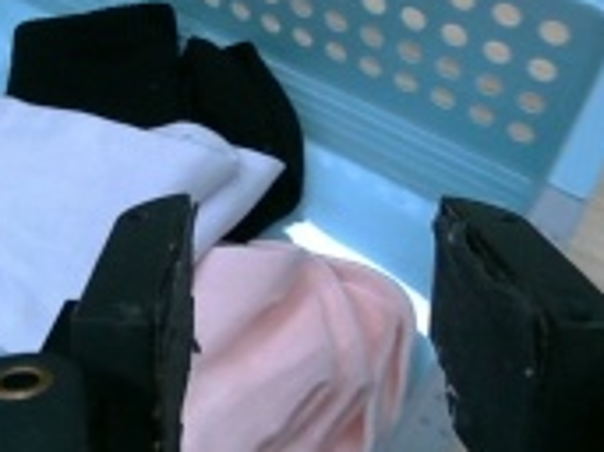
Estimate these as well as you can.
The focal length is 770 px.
| spatial distance the pink cloth located at [294, 376] to the surface at [457, 185] | 10 cm |
| the pink cloth located at [294, 376] depth value | 23 cm |
| closer to camera (the surface at [598, 361] vs the surface at [513, 192]) | the surface at [598, 361] |
| straight-line distance the surface at [305, 323] to the surface at [68, 135] | 10 cm |
| closest to lens, the surface at [302, 104] or the surface at [68, 135] | the surface at [68, 135] |
